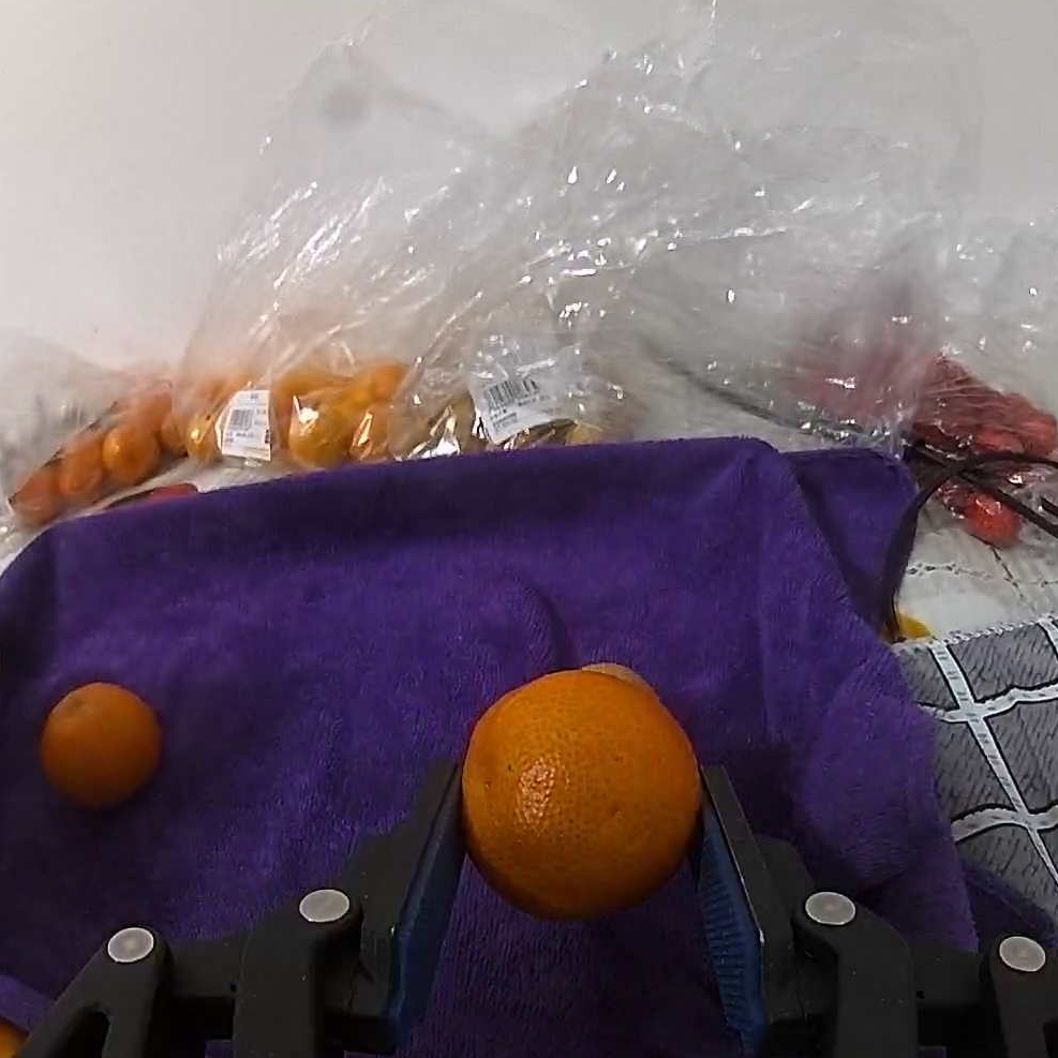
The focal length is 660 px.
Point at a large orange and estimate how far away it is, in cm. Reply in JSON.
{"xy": [577, 791], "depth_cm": 9.6}
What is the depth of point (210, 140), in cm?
29.2
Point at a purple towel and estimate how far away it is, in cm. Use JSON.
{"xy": [459, 571], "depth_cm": 22.9}
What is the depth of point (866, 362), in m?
0.219
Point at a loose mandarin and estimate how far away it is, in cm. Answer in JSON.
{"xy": [100, 745], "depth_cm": 15.1}
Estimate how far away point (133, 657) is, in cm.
21.5
